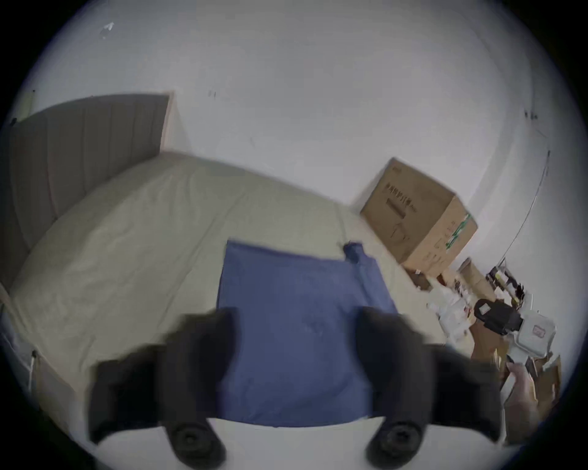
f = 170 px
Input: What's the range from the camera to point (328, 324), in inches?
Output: 15.1 in
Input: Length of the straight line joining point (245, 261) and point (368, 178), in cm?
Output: 109.3 cm
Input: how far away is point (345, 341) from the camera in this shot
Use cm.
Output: 36.0 cm
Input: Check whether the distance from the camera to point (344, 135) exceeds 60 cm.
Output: yes
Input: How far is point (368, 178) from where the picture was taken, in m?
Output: 1.159 m
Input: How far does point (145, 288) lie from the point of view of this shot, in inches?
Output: 10.2 in
